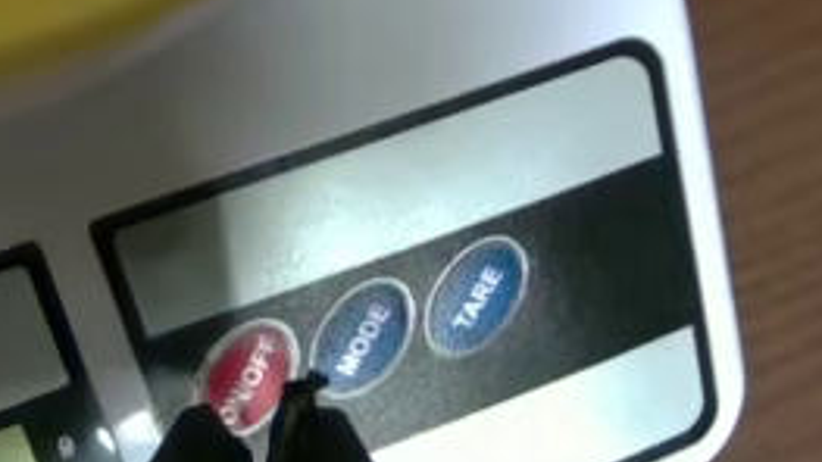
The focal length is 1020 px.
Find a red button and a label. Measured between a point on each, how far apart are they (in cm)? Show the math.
Red button: pixel (254, 357), depth: about 11.5 cm
Label: pixel (486, 282), depth: about 11.9 cm
Offset across the image: about 2.8 cm
Depth offset = 11.9 - 11.5 = 0.4 cm
Distance = sqrt(offset across the image^2 + depth offset^2) = sqrt(2.8^2 + 0.4^2) = 2.8 cm
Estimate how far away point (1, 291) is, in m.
0.107
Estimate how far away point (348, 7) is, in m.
0.110
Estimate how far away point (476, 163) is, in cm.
11.6
